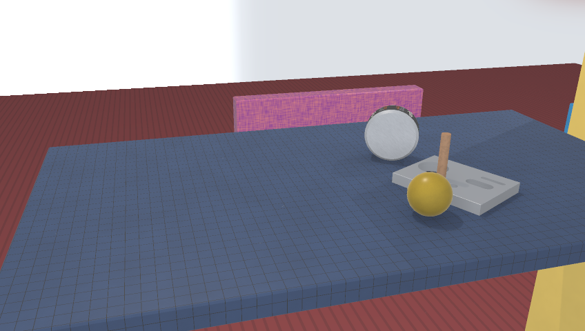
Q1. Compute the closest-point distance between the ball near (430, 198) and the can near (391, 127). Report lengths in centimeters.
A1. 14.6 cm

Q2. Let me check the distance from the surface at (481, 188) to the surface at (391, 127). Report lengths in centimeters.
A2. 17.6 cm

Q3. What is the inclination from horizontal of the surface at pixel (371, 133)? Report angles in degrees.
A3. 90°

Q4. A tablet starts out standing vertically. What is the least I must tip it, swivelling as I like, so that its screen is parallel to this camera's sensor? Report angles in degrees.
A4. 22°

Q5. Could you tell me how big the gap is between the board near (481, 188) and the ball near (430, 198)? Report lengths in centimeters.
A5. 2.0 cm

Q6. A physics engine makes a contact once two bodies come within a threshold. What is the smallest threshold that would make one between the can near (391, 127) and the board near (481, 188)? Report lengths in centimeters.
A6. 2.6 cm

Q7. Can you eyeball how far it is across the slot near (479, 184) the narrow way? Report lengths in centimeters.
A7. 1.8 cm

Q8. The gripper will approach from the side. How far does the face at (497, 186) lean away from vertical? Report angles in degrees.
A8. 87°

